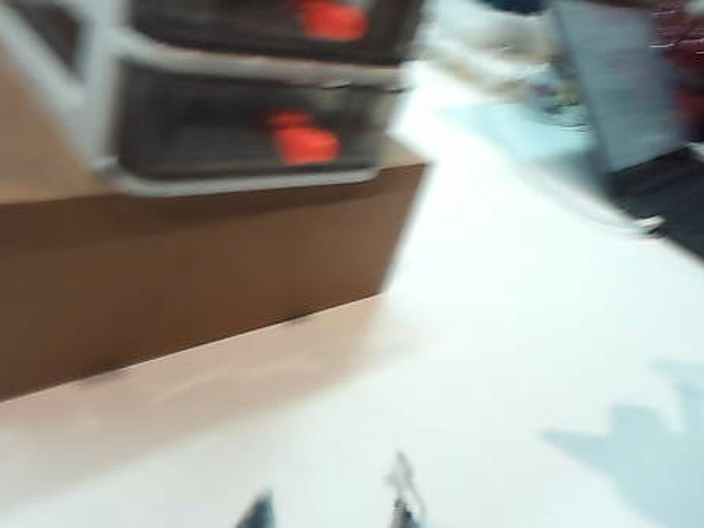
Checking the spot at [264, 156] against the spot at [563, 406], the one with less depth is the spot at [264, 156].
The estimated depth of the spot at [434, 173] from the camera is 61.3 cm.
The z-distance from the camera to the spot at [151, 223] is 28.7 cm.
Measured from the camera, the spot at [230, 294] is 34.2 cm away.
